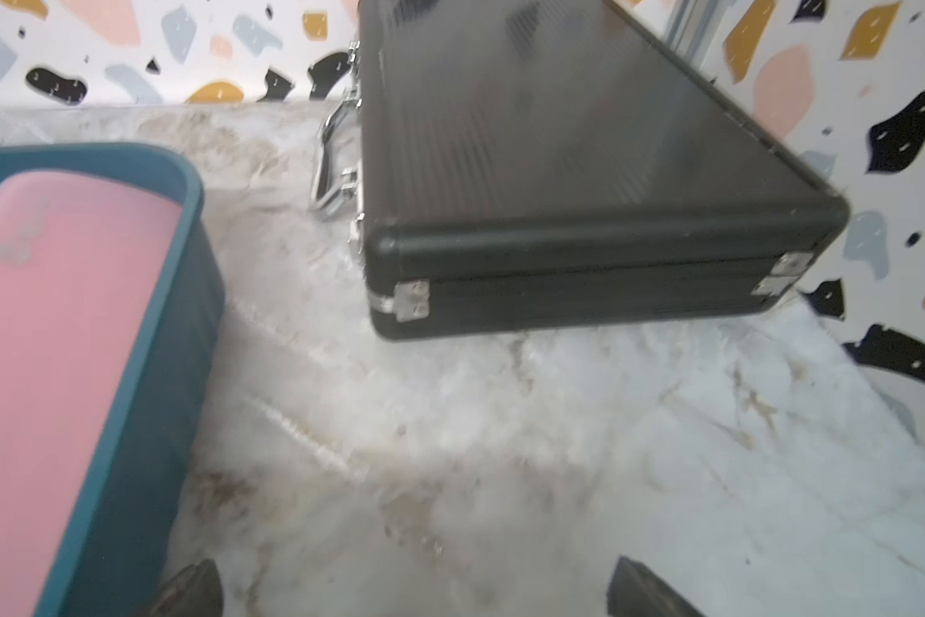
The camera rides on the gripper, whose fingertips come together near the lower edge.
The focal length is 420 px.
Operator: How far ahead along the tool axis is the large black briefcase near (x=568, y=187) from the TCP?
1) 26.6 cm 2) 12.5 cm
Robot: 2) 12.5 cm
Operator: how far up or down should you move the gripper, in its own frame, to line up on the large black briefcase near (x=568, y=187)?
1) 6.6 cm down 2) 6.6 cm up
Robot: 2) 6.6 cm up
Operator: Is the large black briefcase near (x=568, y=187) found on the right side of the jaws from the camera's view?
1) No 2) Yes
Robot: 2) Yes
